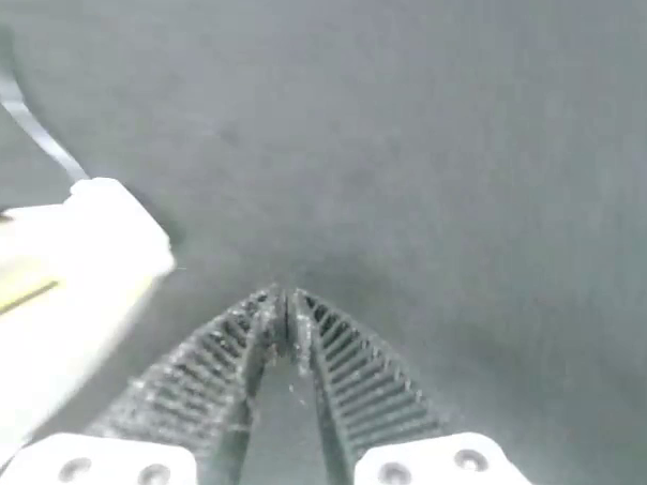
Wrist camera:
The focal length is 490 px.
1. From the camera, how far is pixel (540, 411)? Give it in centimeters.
I'd say 30 cm.
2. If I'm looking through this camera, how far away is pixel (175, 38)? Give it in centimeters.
I'd estimate 32 cm.
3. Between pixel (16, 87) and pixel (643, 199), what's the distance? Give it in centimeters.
It's about 41 cm.
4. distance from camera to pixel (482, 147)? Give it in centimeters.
The depth is 32 cm.
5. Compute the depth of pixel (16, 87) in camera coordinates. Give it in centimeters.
It's roughly 30 cm from the lens.
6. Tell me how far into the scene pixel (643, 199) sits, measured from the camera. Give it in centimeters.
Depth: 33 cm.
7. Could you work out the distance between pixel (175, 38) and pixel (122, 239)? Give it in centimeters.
That's roughly 14 cm.
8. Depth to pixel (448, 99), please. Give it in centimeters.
The depth is 33 cm.
